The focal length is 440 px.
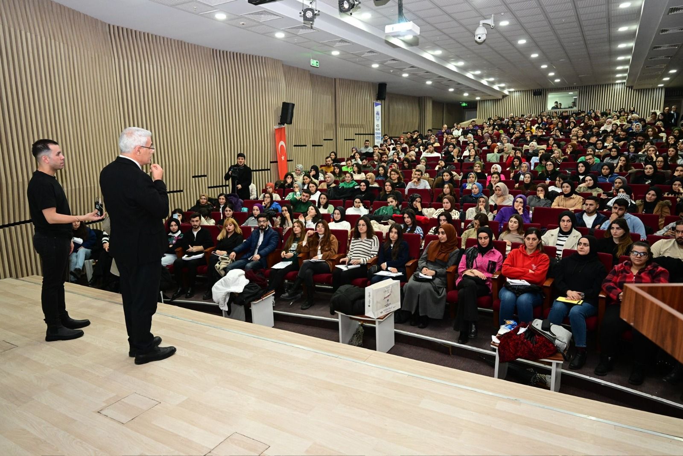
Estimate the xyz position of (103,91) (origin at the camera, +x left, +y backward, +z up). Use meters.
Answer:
(3.40, -6.34, 1.94)

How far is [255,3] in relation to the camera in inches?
198

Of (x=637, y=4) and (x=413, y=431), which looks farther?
(x=637, y=4)

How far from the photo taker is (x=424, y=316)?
13.0ft

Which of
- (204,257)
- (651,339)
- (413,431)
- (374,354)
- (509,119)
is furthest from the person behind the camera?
(509,119)

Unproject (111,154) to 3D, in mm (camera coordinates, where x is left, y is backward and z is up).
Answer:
(3313, -6395, 1056)

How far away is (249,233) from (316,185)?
2.06 metres

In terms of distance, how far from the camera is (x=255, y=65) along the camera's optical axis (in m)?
9.31

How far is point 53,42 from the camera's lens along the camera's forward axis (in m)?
5.48

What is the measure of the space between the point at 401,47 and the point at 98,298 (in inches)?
327

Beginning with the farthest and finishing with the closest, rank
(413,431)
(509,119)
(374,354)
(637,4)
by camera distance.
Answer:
(509,119)
(637,4)
(374,354)
(413,431)

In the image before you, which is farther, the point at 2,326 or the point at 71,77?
the point at 71,77

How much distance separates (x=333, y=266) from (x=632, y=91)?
1923cm

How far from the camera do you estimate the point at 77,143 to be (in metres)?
5.89

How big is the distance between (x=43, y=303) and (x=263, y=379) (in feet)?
5.03

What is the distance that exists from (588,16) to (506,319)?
23.9 feet

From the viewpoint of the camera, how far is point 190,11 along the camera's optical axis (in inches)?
241

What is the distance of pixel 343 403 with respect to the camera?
204 centimetres

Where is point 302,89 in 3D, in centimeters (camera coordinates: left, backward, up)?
(102, -1153, 359)

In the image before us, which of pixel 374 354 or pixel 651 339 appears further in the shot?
pixel 374 354

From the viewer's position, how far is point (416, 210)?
578cm

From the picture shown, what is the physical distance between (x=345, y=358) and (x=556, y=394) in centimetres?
108

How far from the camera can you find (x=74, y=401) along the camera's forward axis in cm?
208
